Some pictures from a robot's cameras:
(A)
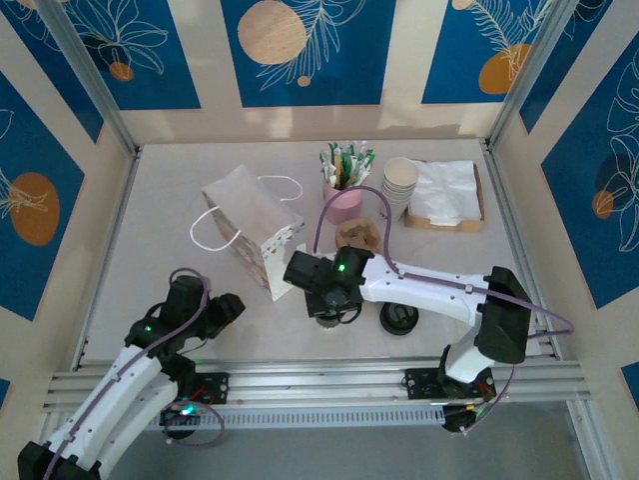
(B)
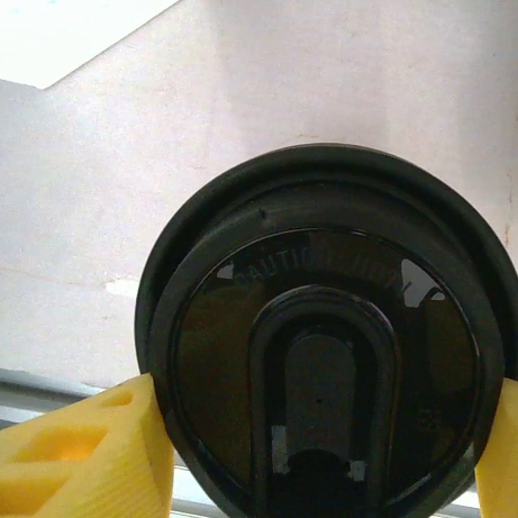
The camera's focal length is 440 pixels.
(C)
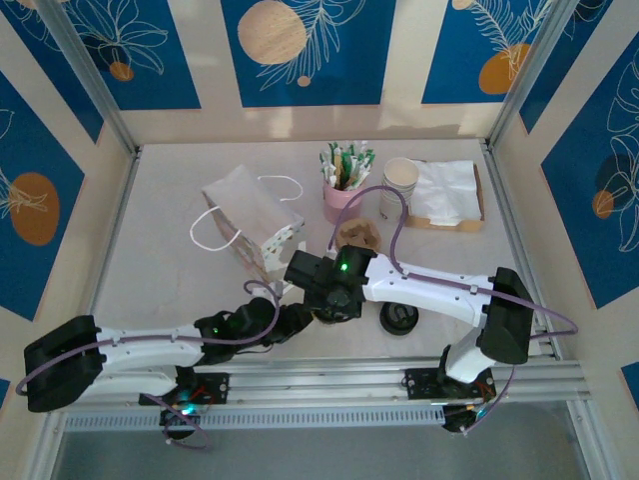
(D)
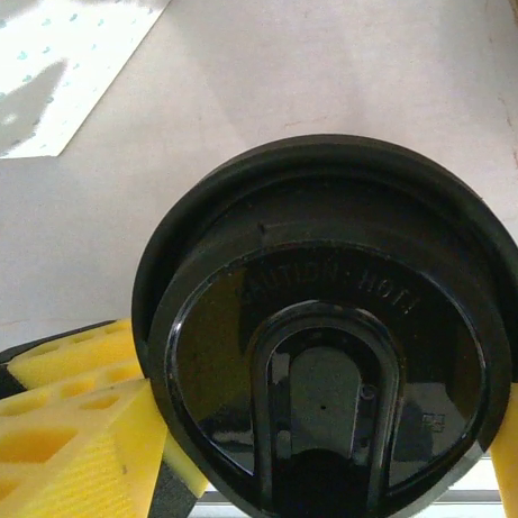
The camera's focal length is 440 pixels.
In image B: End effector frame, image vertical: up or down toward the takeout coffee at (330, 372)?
Up

